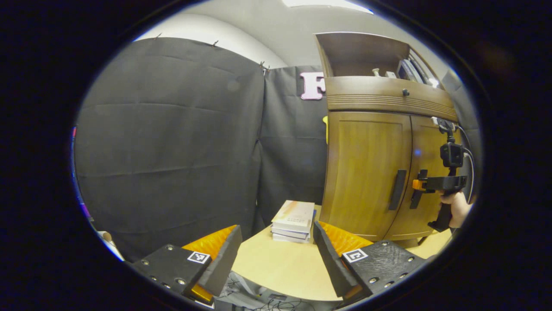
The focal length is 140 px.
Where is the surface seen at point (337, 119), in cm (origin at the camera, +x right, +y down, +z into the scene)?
(20.8, -14.8, 42.2)

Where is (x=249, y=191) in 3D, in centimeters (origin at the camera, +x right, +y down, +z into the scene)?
(-22.0, 30.1, 103.1)

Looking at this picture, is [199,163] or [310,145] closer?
[199,163]

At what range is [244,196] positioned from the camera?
3.291 ft

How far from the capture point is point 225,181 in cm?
88.7

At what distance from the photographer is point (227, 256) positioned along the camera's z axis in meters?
0.087

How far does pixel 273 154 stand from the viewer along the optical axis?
44.04 inches

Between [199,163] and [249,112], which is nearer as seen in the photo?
[199,163]

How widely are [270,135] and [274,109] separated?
0.864 feet

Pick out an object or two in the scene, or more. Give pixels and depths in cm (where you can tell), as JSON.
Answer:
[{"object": "small knob", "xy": [405, 92]}, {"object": "open shelf", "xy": [366, 58]}, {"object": "cabinet", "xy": [366, 172], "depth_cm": 38.7}, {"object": "pale table", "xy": [280, 268]}]

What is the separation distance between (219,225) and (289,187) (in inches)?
25.57

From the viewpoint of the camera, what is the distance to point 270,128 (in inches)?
44.04

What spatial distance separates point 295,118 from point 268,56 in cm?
160.7

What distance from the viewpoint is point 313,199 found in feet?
3.331

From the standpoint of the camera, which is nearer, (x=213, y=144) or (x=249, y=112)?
(x=213, y=144)

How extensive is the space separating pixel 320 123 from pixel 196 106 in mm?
891

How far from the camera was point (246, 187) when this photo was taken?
101.2cm

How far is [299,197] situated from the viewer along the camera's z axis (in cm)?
106.2
